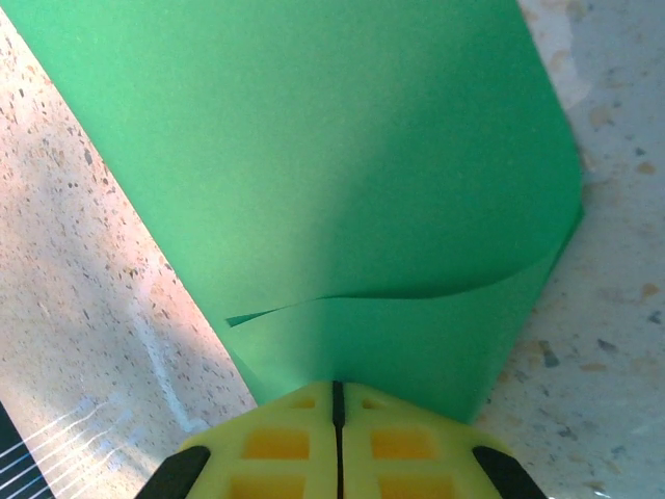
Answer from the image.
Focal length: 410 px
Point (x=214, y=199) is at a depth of 9.2 centimeters.
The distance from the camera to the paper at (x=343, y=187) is 7.1 centimeters.
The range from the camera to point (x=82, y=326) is 18.9 centimeters.
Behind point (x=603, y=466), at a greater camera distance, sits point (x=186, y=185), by 3.3 centimeters.
